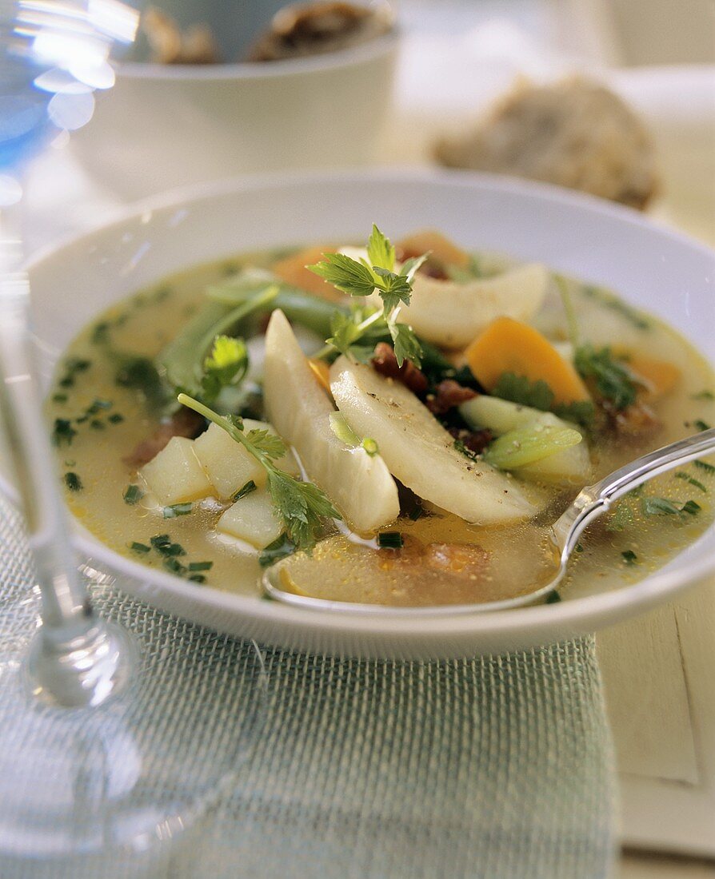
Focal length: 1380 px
How do the celery leaf sprig at <281, 485> and the background white bowl at <237, 120> compare, which is closer to the camera? Answer: celery leaf sprig
is the spot at pixel <54, 344> behind the potato chunk at <235, 459> depth-wise
Return a boolean. Answer: true
Please compare the spot at pixel <699, 345> and the spot at pixel <284, 585> and say which is nearer to the camera. Answer: spot at pixel <284, 585>
distance from camera to the sliced carrot at <522, 359>, in centimetres? Just the number. Answer: 41.4
Can you tell how far the spot at pixel <323, 402> is from the camera, in centimetres? Just the number. Answer: 39.1
